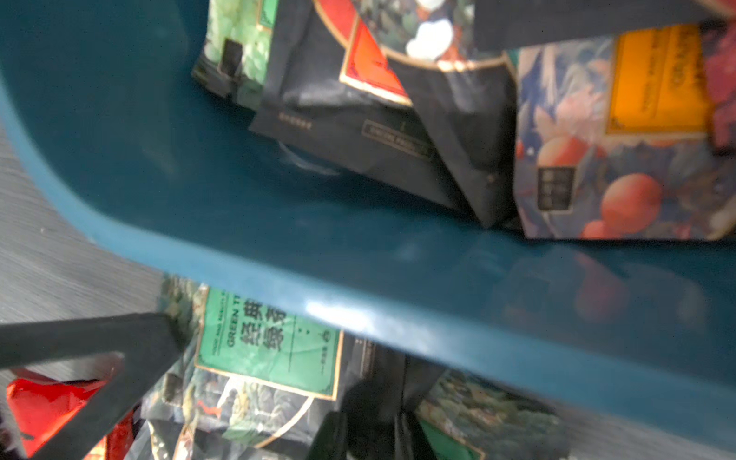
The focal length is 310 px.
Q1. Give me the depth of the surface at (221,297). Give it in inches. Answer in JSON.
A1. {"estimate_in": 4.1}

Q2. I'm wondering how far the surface at (374,397) is from the surface at (248,99). Give it in inches. Answer in JSON.
A2. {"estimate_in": 3.5}

Q3. For my depth test, please say which of the surface at (135,358) and the surface at (270,60) is the farther object. Answer in JSON.
A3. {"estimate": "surface at (135,358)"}

